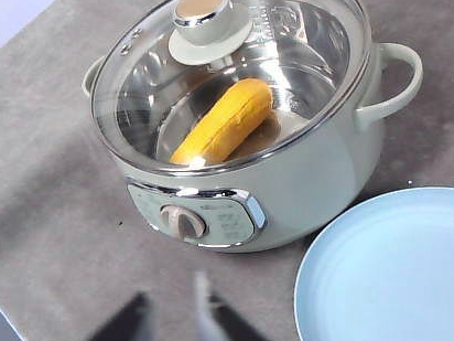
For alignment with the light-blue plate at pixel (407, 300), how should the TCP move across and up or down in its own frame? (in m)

right 0.178 m; down 0.136 m

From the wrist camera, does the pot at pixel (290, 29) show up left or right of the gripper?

right

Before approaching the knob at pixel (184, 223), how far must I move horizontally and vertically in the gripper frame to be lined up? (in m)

right 0.006 m; down 0.087 m

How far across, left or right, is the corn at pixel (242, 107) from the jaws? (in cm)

right 6.1 cm

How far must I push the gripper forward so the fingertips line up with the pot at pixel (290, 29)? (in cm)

approximately 38.3 cm

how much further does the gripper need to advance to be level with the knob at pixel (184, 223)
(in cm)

approximately 25.3 cm

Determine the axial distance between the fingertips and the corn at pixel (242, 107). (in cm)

approximately 33.9 cm

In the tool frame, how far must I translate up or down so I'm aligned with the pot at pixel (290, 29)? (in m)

up 0.057 m

